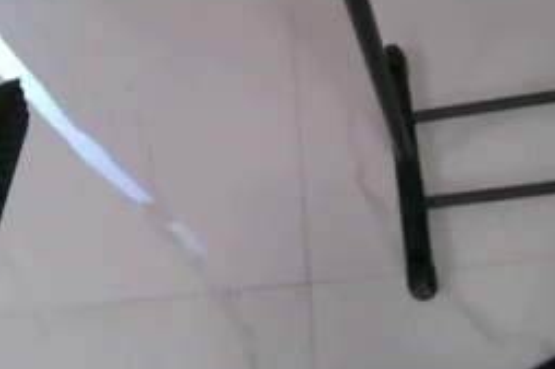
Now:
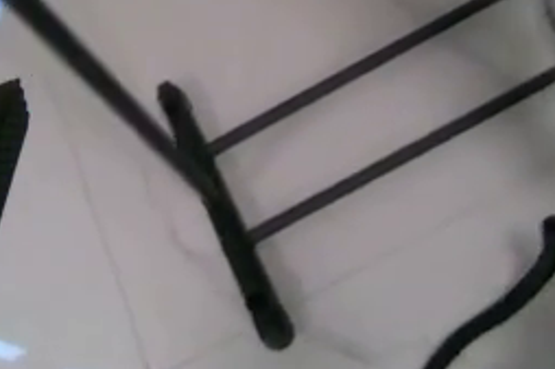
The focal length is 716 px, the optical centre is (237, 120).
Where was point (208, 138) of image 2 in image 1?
[415, 107]
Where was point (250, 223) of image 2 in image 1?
[429, 191]
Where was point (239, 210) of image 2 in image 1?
[422, 176]
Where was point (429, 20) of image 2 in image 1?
out of view
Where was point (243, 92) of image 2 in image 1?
[459, 76]
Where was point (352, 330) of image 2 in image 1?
[488, 309]
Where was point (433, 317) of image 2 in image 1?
out of view
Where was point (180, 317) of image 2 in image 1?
[346, 244]
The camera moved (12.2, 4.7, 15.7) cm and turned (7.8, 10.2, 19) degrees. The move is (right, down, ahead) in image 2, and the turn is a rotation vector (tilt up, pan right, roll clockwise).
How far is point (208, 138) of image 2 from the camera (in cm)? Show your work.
Match in image 1: (415, 107)
Lens distortion: small
Corrected for the turn = (415, 107) rotated by (-7.8, -10.2, -19) degrees = (289, 167)
Parallax in x = 289 − 208 = 81 px
Pixels from centre = 289 − 237 = 52 px
Depth = (focal length × move right − pixels from centre × move ahead) ÷ parallax = (716 × 12.2 − 52 × 15.7) ÷ 81 = (8735.2 − 816.4) ÷ 81 = 7918.8 ÷ 81 = 97.8 cm
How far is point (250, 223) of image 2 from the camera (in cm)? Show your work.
Match in image 1: (429, 191)
Lens distortion: small
Corrected for the turn = (429, 191) rotated by (-7.8, -10.2, -19) degrees = (330, 240)
Parallax in x = 330 − 250 = 80 px
Pixels from centre = 330 − 237 = 93 px
Depth = (focal length × move right − pixels from centre × move ahead) ÷ parallax = (716 × 12.2 − 93 × 15.7) ÷ 80 = (8735.2 − 1460.1) ÷ 80 = 7275.1 ÷ 80 = 90.9 cm
